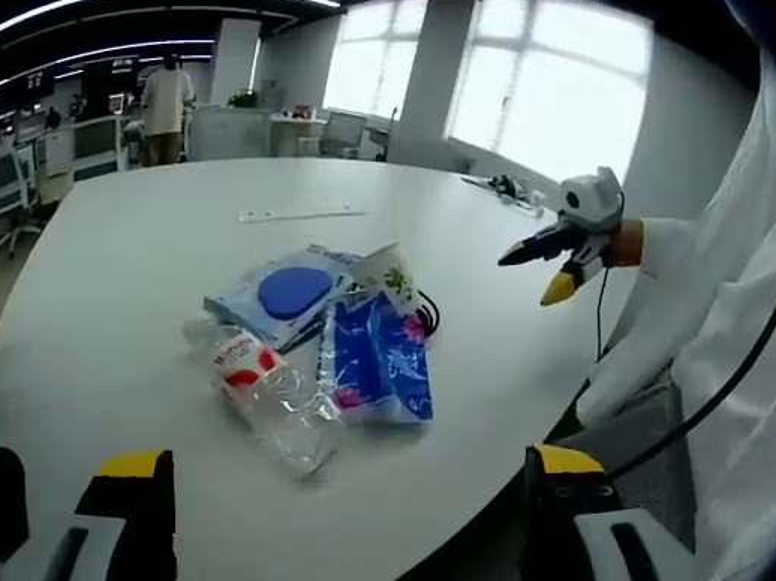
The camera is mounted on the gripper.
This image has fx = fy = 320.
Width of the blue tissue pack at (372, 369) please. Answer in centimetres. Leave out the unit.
10.8
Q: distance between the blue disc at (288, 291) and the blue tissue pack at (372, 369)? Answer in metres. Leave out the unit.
0.161
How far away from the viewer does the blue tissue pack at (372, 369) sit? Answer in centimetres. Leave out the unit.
27.2
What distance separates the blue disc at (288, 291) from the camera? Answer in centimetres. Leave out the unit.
37.8
